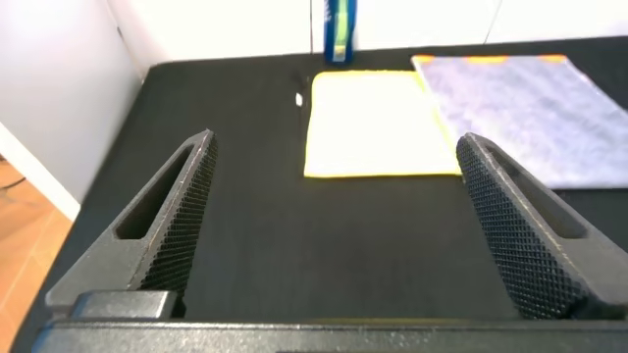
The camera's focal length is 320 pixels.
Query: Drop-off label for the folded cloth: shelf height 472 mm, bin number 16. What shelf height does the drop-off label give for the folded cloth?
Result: The label gives a shelf height of 472 mm.
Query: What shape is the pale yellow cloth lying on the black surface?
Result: Roughly square
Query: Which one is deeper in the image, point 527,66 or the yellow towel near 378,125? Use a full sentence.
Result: Between the yellow towel near 378,125 and point 527,66, the one lying at greater depth is point 527,66.
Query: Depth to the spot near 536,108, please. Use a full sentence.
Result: The spot near 536,108 has a depth from the camera of 567 millimetres.
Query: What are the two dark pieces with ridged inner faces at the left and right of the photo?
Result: They are the fingers of a gripper.
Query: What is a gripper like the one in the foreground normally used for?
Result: It is used for grasping and holding objects.
